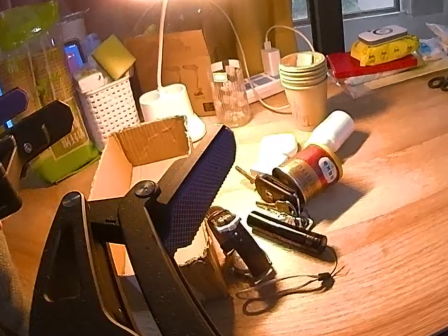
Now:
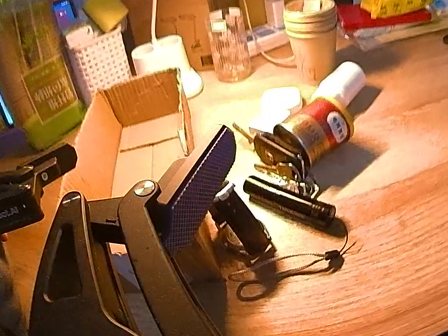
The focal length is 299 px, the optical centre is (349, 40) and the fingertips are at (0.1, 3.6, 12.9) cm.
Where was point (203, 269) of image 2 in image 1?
[213, 289]
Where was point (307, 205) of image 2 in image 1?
[302, 236]
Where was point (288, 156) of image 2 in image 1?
[285, 195]
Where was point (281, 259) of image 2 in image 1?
[280, 280]
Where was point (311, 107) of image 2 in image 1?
[304, 152]
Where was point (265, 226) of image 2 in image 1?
[267, 253]
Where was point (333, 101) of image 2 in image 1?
[324, 147]
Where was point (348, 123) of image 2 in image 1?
[337, 166]
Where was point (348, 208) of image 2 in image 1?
[338, 238]
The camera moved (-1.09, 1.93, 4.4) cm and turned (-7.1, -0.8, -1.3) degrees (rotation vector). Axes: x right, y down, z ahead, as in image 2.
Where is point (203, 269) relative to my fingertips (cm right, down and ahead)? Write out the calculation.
In image 1: (213, 289)
Lens distortion: too large to triangulate
Depth ≈ 14.6 cm
Right of the camera ≈ -10.3 cm
Down from the camera ≈ 16.2 cm
Offset = (right, down, depth) - fingertips = (-10.3, 16.2, 14.6) - (0.1, 3.6, 12.9) = (-10.4, 12.6, 1.7) cm
If I closed now, would that point be between the fingertips? no
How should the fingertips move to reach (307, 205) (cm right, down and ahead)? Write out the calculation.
In image 1: (302, 236)
Lens distortion: too large to triangulate
Depth ≈ 21.2 cm
Right of the camera ≈ -3.3 cm
Down from the camera ≈ 13.2 cm
Offset = (right, down, depth) - fingertips = (-3.3, 13.2, 21.2) - (0.1, 3.6, 12.9) = (-3.4, 9.6, 8.3) cm
If I closed now, would that point be between the fingertips? no
